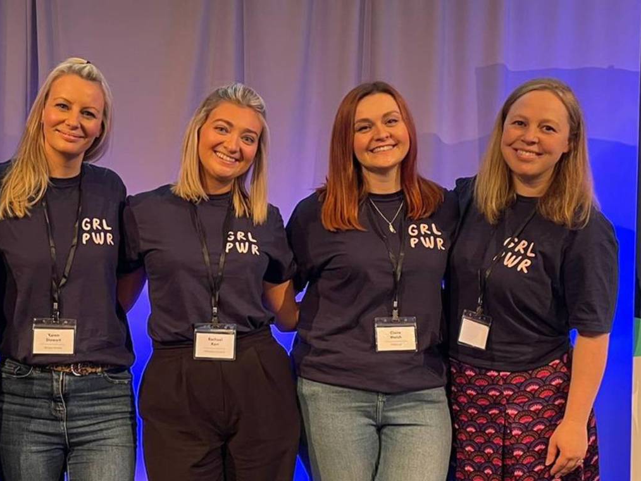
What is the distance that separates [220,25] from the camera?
3.36 meters

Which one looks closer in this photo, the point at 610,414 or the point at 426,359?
the point at 426,359

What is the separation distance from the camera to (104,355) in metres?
2.29

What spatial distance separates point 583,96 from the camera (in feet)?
11.5

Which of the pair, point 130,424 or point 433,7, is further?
point 433,7

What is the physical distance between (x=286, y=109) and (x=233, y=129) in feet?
3.21

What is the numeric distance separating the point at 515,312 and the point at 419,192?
1.43ft

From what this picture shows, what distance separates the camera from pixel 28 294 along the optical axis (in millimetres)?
2259

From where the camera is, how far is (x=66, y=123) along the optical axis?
2.32 metres

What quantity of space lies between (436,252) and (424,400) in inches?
16.4

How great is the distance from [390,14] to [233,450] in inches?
72.4

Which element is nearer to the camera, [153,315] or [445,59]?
[153,315]

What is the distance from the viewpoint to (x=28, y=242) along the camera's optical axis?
227 cm

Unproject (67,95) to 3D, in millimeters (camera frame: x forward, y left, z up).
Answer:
(2332, 674, 388)

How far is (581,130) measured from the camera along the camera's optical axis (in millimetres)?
2589

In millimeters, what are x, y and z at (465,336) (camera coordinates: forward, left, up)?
(2540, -399, -267)

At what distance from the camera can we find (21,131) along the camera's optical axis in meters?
3.19

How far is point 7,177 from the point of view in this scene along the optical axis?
2341 millimetres

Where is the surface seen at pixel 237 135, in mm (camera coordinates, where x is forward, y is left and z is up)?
(2454, 229, 289)

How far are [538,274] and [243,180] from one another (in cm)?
86

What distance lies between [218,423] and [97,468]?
13.3 inches
